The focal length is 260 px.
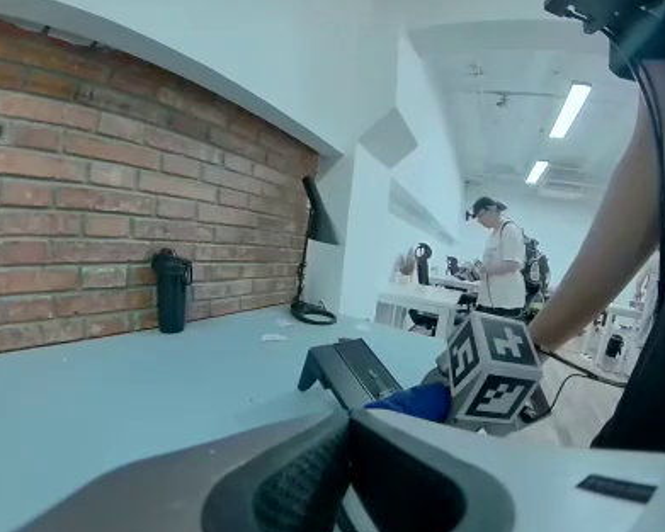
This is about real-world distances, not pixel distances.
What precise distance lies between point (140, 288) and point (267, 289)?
18.58 inches

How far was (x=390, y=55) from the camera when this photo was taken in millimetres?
939

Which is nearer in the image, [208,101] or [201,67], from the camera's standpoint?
[201,67]

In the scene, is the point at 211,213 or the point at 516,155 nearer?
the point at 211,213

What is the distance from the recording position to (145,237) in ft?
1.891

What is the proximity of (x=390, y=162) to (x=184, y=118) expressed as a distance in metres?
0.988

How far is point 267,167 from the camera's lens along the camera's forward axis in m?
0.894

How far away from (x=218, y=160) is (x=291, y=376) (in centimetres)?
65.0

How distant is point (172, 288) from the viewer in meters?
0.593

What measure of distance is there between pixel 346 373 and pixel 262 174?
0.754 metres

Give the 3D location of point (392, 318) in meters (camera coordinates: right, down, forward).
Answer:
(0.538, 0.477, 2.246)

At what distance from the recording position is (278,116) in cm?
75.4

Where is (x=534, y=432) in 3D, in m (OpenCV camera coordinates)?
(1.369, 1.127, 1.246)

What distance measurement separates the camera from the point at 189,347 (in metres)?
0.542

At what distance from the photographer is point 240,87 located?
59.9cm

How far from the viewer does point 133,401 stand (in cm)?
31.6

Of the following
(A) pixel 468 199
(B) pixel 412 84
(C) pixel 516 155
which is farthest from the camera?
(A) pixel 468 199

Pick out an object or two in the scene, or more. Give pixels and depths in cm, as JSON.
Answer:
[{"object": "telephone", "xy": [349, 367], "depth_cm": 39.0}]
